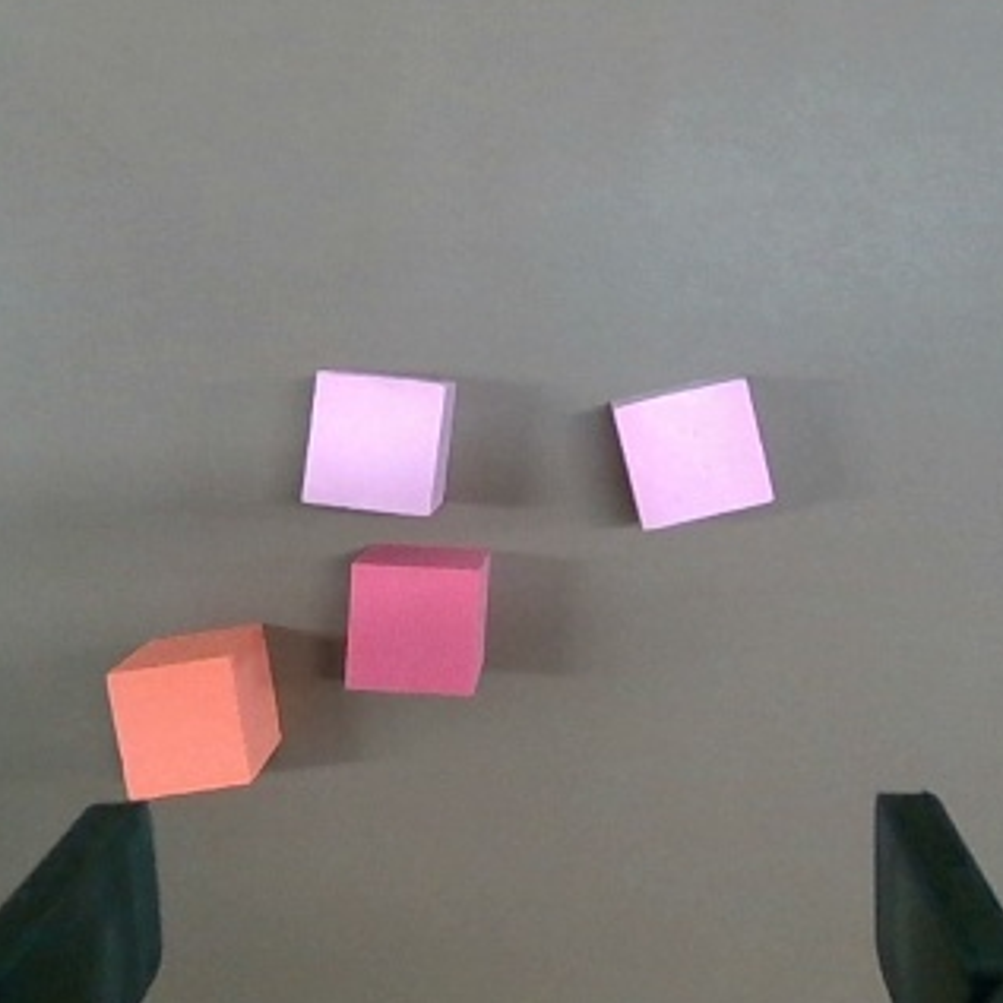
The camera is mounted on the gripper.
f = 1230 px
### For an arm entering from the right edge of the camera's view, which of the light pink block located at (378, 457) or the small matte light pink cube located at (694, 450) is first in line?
The small matte light pink cube.

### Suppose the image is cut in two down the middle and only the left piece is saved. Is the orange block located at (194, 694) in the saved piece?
Yes.

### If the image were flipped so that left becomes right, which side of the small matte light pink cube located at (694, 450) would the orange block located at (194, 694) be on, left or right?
Right.

